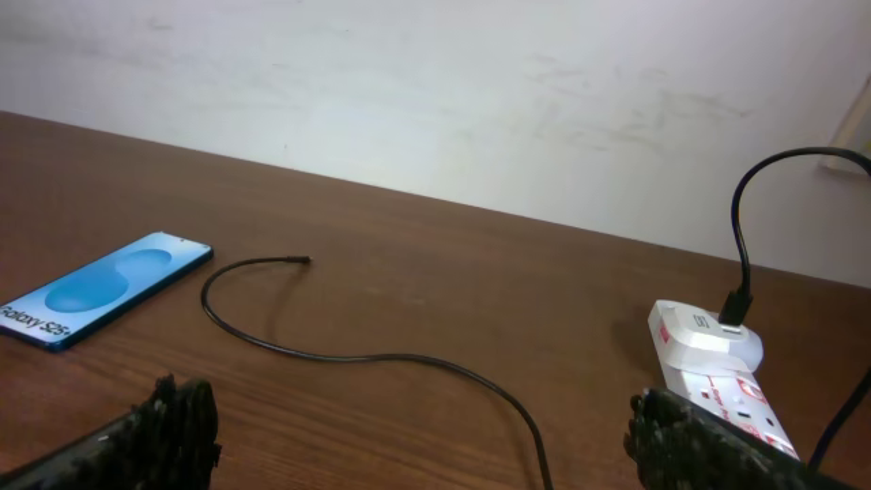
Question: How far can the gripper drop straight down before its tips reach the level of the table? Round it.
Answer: 0.17 m

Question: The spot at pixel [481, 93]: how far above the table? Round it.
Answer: 0.16 m

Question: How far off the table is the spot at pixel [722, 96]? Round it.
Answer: 0.20 m

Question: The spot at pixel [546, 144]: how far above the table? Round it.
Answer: 0.11 m

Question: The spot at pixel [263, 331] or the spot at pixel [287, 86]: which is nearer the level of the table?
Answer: the spot at pixel [263, 331]

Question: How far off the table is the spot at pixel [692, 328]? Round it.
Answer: 0.06 m

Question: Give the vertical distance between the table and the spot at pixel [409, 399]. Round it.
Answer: 0.00 m

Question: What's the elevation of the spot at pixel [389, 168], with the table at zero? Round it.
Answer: 0.03 m

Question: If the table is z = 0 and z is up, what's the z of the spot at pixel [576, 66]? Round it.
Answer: 0.21 m

